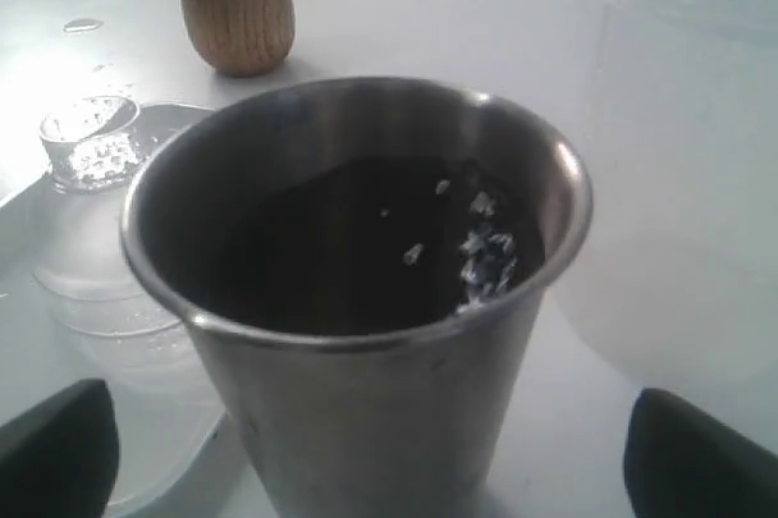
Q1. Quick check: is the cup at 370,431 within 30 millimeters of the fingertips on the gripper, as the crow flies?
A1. Yes.

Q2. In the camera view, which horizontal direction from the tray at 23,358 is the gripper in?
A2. Right.

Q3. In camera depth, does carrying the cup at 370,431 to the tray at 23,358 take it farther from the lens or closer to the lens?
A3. Farther.

